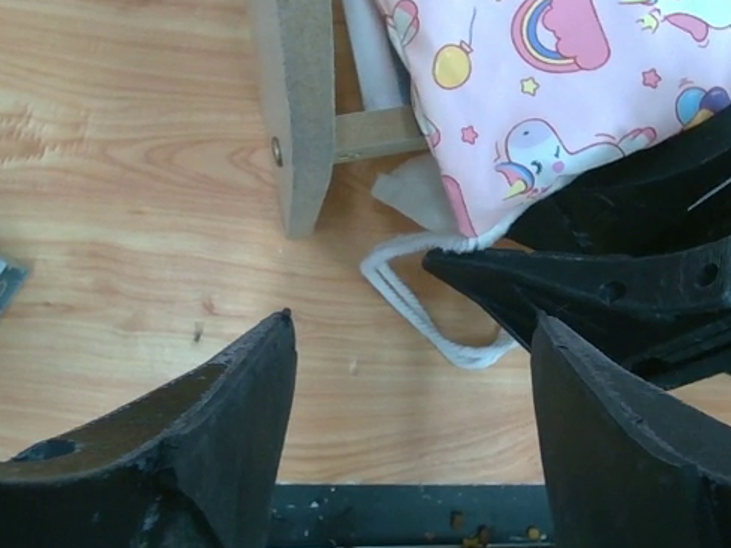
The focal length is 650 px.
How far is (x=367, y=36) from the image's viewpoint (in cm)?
25.3

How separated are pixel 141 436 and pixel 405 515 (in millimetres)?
308

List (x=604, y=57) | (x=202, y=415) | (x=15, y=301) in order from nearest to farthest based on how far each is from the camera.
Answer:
(x=202, y=415), (x=604, y=57), (x=15, y=301)

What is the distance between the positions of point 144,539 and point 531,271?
0.597ft

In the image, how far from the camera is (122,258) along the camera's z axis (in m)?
0.34

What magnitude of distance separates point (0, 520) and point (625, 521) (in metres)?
0.07

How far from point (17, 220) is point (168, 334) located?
0.303 ft

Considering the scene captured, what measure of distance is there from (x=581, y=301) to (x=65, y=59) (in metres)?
0.29

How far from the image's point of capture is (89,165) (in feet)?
1.11

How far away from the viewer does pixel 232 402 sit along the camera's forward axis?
10.1 cm

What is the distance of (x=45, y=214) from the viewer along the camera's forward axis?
1.098 ft

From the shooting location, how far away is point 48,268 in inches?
13.11

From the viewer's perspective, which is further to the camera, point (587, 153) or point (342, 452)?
point (342, 452)

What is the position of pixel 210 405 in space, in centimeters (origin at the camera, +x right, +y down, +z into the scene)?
(-2.2, 1.8, 9.4)

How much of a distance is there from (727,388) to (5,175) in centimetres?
41.5

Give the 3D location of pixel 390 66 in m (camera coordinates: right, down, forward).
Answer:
(0.010, -0.082, 0.253)

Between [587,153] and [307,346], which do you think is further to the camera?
[307,346]

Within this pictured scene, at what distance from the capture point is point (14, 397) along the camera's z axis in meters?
0.33

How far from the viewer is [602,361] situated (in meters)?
0.11

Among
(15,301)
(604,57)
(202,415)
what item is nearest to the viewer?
(202,415)

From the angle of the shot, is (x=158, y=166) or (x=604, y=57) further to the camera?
(x=158, y=166)

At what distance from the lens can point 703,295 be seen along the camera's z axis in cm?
17.9

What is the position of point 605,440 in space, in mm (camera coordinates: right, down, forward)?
(35, 24, 91)
